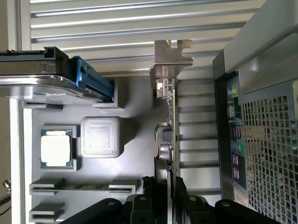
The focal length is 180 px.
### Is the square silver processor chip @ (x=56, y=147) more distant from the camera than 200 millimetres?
yes

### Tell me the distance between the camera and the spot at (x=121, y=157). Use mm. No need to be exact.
269 millimetres

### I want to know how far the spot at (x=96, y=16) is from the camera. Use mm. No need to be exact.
284 millimetres

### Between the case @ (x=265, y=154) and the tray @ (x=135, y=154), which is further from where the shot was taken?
the tray

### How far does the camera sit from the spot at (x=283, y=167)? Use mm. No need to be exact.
143 millimetres

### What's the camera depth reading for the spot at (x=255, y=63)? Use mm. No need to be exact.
176 millimetres

